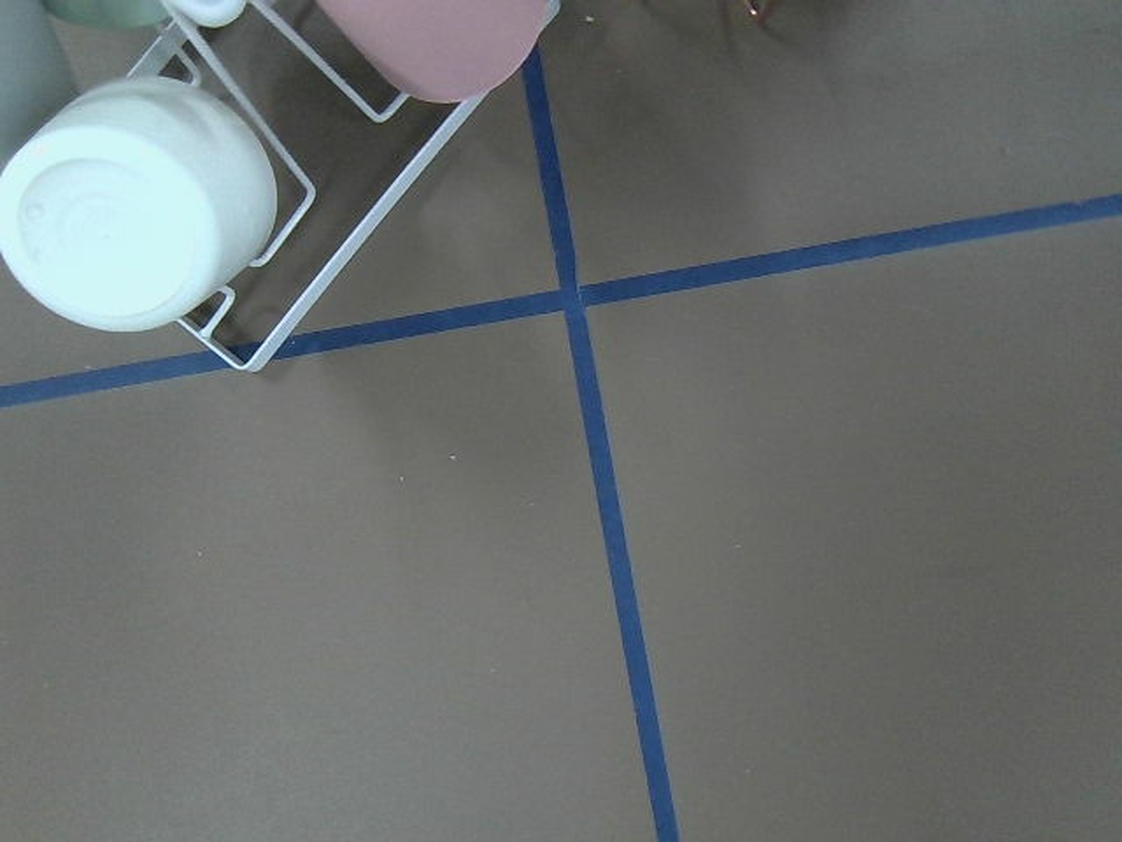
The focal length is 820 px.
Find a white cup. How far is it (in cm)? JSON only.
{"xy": [137, 200], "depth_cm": 23.5}
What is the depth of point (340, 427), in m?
0.37
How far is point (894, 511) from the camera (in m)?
0.37
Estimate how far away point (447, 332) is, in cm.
37.4
